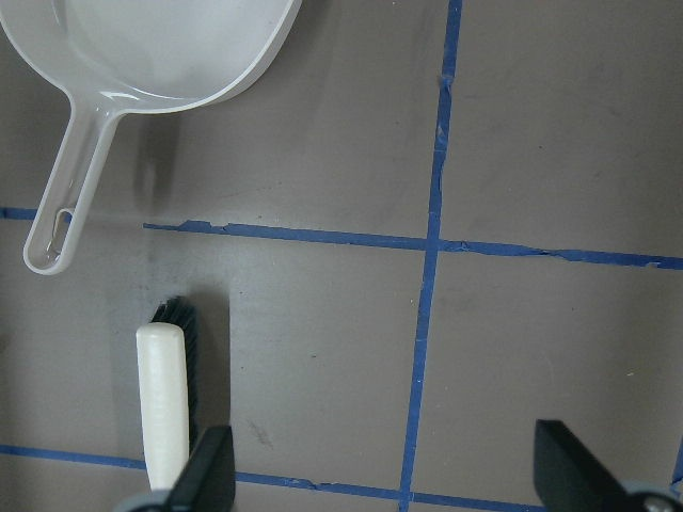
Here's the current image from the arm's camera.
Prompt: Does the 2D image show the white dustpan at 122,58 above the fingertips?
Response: yes

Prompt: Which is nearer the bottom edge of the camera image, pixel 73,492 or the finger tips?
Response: pixel 73,492

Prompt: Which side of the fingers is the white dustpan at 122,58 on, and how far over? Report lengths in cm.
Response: left by 19.5 cm

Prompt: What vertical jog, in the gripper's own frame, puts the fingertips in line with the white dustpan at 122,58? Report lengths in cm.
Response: up by 19.2 cm

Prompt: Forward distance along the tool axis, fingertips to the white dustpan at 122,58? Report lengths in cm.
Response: about 26.8 cm

